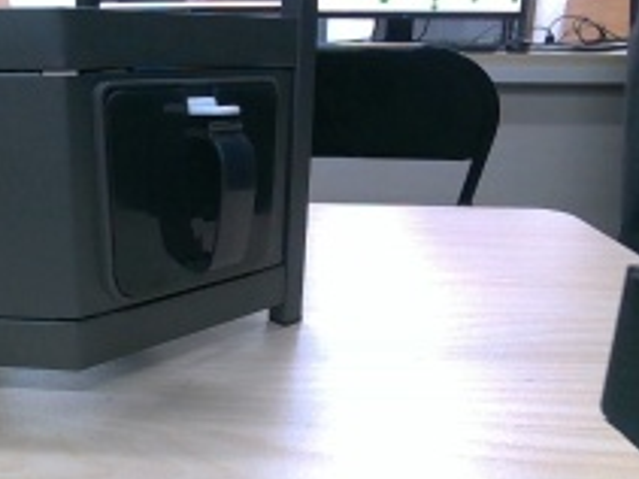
sensor-to-point (537, 168) distance:
1586 millimeters
distance from point (74, 310) to point (307, 31):
132 millimeters
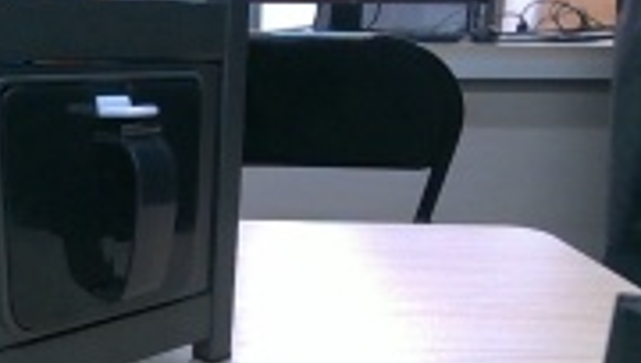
sensor-to-point (108, 197) distance:
208 millimeters
distance from point (215, 218) to point (436, 279):
183 millimeters
